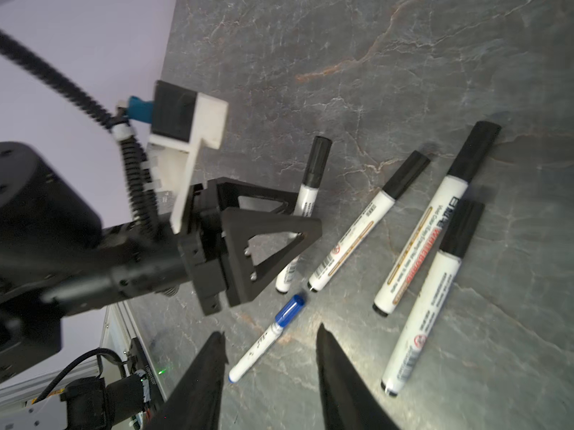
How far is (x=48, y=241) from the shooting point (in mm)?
125

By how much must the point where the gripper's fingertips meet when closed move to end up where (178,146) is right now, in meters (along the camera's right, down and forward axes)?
(-0.062, -0.089, 0.054)

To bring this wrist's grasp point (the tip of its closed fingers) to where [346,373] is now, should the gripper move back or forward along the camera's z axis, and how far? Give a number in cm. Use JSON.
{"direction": "back", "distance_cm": 2.3}

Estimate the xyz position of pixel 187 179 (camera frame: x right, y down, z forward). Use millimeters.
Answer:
(-66, -22, 155)

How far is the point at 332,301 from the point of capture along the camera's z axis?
8.82 inches

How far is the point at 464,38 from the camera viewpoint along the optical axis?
0.554 ft

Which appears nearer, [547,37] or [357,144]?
[547,37]

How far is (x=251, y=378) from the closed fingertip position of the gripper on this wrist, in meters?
0.234

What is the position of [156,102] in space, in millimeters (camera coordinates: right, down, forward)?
(-79, -64, 139)

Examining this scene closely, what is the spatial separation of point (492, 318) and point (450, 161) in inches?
3.76

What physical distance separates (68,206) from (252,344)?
22.9cm

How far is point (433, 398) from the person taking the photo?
0.175 m

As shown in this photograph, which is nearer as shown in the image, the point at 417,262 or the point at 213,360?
the point at 213,360

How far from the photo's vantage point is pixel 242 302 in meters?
0.180

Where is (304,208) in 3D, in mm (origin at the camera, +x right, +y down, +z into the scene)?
(13, -6, 192)

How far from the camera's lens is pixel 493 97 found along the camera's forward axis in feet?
0.522

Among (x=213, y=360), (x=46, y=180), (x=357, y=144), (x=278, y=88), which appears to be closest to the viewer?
(x=213, y=360)

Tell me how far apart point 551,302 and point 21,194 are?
27.7 centimetres

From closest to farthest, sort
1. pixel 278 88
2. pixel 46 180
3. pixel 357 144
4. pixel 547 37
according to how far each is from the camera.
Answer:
pixel 46 180, pixel 547 37, pixel 357 144, pixel 278 88

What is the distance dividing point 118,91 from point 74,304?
0.487 m

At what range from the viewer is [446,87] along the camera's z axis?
0.573 ft

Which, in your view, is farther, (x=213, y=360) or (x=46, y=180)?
(x=46, y=180)

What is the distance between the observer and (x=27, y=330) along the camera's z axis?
147mm

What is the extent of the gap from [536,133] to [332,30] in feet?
0.595

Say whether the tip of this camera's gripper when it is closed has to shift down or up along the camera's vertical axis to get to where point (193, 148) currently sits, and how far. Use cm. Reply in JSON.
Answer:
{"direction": "up", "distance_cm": 8.8}

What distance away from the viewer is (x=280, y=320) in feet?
0.798

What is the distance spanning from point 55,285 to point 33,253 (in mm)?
50
